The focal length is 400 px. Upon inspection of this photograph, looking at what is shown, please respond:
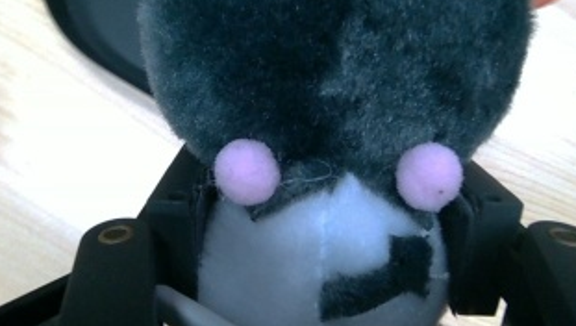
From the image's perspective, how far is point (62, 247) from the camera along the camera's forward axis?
0.991 feet

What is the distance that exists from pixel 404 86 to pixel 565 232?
4.1cm

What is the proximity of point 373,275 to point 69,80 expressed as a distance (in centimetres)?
29.1

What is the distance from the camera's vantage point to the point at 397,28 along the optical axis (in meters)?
0.061

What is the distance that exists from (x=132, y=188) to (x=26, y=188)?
82 millimetres

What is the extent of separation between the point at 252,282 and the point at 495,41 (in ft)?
0.190

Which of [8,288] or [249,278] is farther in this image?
[8,288]

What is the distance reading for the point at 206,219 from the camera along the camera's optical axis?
0.084m

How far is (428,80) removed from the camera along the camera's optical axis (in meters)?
0.064

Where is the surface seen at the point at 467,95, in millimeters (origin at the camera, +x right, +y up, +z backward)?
(29, 11, -65)

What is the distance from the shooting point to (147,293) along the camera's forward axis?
5.8cm

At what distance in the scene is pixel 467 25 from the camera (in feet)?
0.197

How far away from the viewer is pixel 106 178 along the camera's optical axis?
0.973ft

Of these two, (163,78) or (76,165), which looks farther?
(76,165)

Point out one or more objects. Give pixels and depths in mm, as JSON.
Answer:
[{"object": "plush toy", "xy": [336, 67], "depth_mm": 64}]

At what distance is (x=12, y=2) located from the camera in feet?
0.938

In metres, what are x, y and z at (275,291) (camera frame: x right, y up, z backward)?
(-0.002, -0.023, -0.074)
